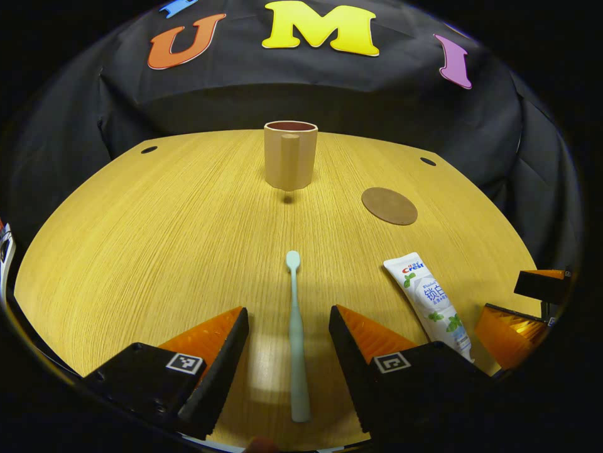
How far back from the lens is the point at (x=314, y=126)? 251 mm.
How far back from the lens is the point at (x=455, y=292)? 170 mm.
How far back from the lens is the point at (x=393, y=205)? 276 mm.
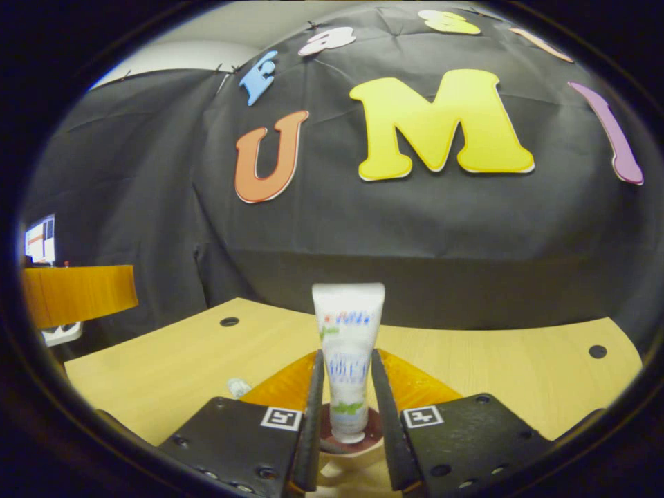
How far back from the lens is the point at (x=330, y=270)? 460 mm.
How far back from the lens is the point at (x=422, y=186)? 376 mm.
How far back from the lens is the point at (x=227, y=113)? 717 mm.
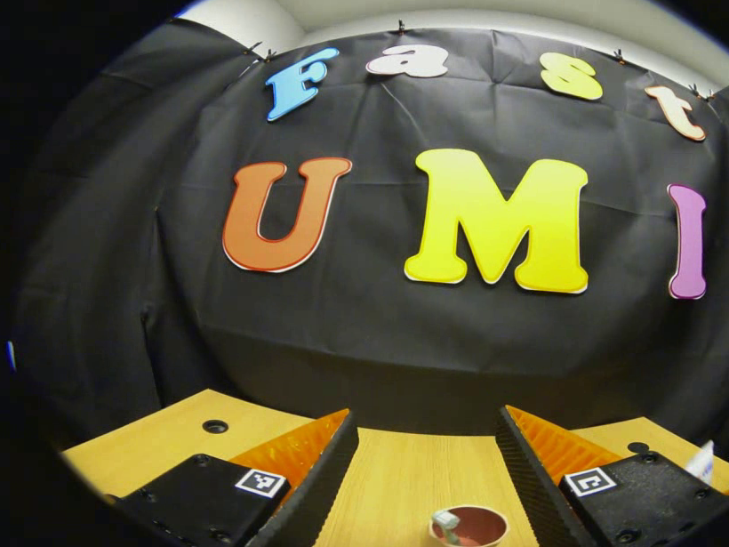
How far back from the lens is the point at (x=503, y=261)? 438 mm.
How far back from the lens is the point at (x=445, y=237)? 467 mm.
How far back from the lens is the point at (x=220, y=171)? 605 mm.
